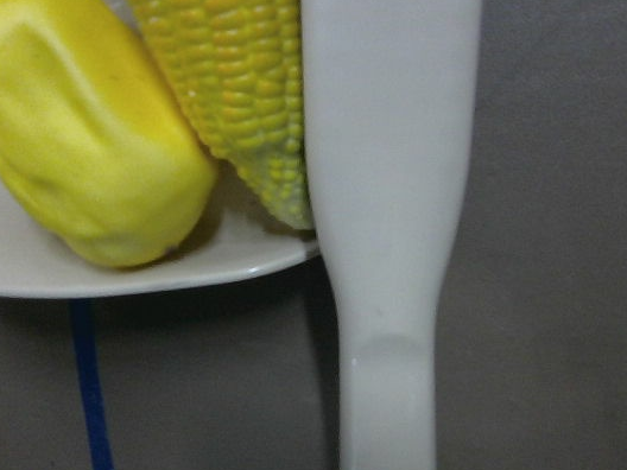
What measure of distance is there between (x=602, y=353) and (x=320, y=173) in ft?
0.413

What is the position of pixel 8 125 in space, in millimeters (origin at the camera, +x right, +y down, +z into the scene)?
(-87, -31, 159)

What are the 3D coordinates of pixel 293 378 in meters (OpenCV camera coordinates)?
(-0.007, 0.055, 0.214)

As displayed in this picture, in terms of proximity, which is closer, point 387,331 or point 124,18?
point 387,331

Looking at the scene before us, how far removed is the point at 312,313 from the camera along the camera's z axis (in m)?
0.207

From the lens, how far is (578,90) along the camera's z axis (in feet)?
0.570

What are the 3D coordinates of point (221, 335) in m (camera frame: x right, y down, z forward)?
(-0.036, 0.039, 0.216)

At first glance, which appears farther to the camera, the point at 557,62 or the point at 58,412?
the point at 58,412

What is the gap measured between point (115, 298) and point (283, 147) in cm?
11.5

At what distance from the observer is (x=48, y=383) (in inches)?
9.28

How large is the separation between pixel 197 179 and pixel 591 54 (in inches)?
5.15

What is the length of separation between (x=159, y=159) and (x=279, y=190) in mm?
37

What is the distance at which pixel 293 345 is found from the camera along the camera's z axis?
211 millimetres

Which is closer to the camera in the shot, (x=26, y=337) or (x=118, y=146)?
(x=118, y=146)

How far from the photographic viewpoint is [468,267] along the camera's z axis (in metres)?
0.192

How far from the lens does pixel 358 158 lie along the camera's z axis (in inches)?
5.10

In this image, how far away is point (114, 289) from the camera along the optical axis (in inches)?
7.09

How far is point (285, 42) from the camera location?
0.445 feet

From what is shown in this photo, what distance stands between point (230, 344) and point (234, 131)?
10.1cm

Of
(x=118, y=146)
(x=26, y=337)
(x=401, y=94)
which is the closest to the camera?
(x=401, y=94)

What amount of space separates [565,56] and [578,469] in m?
0.146

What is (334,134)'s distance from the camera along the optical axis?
0.425 feet

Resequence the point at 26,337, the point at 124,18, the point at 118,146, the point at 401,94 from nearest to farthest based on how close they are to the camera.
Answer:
1. the point at 401,94
2. the point at 118,146
3. the point at 124,18
4. the point at 26,337
